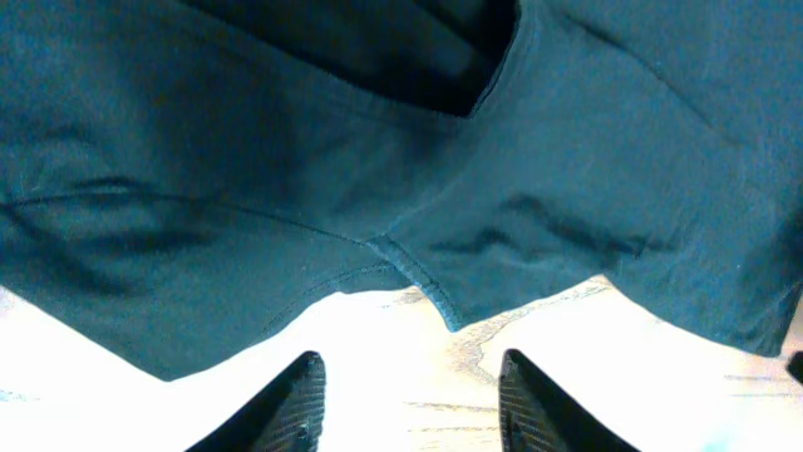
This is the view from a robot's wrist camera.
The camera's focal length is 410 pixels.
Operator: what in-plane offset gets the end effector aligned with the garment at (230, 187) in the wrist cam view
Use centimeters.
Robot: left by 5.9 centimetres and up by 2.3 centimetres
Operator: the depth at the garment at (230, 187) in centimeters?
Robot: 14.0 centimetres
